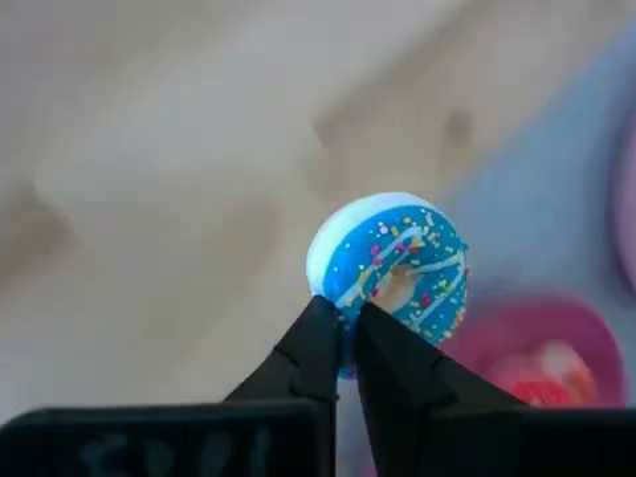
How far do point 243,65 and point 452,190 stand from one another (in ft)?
0.400

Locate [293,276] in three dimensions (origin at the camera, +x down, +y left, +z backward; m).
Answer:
(0.017, 0.011, -0.193)

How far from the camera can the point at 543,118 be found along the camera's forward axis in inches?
9.67

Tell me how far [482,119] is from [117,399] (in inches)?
8.58

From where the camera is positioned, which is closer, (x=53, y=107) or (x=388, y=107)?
(x=53, y=107)

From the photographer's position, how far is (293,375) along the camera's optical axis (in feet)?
0.218

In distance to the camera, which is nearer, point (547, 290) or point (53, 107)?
point (53, 107)

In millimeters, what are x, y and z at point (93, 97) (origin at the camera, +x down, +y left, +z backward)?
(-50, 80, -150)

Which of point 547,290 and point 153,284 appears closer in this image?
point 153,284

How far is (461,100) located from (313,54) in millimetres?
84

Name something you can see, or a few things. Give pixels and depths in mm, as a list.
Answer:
- blue donut [394,270]: 113 mm

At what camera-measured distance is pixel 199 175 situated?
170 millimetres

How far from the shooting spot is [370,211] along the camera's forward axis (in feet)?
0.362

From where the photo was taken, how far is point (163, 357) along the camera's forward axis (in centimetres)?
17.3

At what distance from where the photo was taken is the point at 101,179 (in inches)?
6.10

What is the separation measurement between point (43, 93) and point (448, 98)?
0.578 ft

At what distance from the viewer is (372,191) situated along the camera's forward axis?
0.672ft

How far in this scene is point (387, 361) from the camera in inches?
2.93
